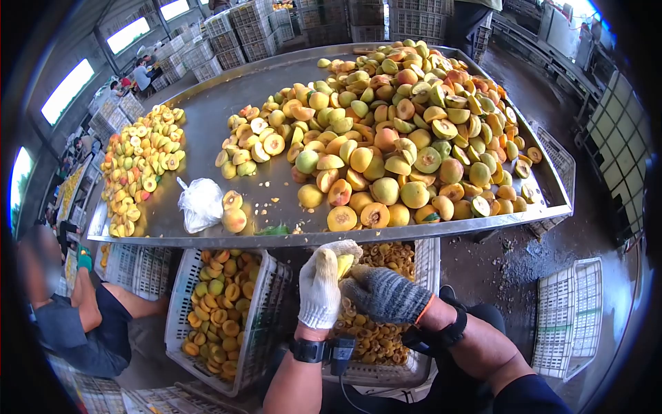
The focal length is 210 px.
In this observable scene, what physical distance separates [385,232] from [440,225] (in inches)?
4.60

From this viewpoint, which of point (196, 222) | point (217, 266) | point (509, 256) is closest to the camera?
point (196, 222)

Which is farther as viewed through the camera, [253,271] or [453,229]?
[253,271]

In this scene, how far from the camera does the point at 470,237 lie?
0.832m

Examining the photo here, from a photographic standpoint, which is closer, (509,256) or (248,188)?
(248,188)

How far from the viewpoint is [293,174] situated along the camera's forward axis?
0.539 m

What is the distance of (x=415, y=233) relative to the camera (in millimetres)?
395

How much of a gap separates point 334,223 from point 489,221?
0.354 metres

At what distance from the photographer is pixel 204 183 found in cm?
49.0

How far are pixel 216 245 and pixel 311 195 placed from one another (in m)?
0.254

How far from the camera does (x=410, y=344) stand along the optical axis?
25.6 cm

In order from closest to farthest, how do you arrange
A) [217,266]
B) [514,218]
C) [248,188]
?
[514,218] → [248,188] → [217,266]

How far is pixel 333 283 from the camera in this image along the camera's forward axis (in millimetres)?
267

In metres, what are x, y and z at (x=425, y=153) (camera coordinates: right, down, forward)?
(0.209, -0.132, 0.458)

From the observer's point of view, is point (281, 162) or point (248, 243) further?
point (281, 162)

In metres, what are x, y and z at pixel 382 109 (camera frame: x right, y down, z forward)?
(0.127, -0.273, 0.528)

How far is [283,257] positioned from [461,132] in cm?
73.4

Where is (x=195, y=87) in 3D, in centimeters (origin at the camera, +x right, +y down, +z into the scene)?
(-97.5, -84.3, 105.0)

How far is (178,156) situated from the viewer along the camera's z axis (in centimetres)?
67.2

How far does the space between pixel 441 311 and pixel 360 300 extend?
11.1 cm

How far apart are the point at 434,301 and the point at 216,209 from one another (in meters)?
0.505

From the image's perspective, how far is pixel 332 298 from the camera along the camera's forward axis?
262 mm

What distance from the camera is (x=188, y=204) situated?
1.516 feet
